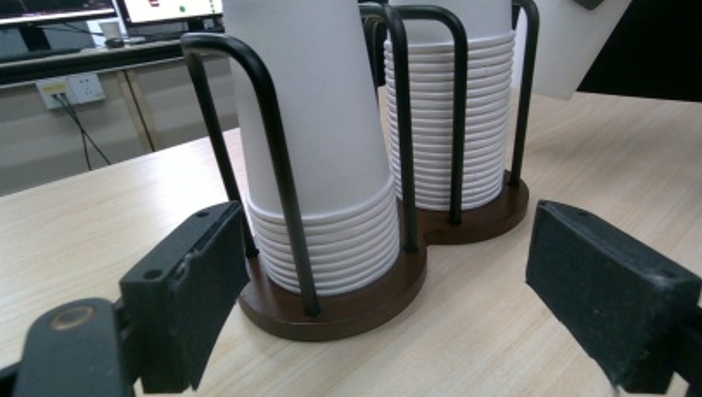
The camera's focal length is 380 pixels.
the holder @ (346,304) distance from viewpoint (centimetres): 17.4
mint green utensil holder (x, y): Not visible.
the point at (517,363) distance from viewpoint (centimetres): 15.0
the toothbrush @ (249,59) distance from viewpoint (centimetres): Not visible.
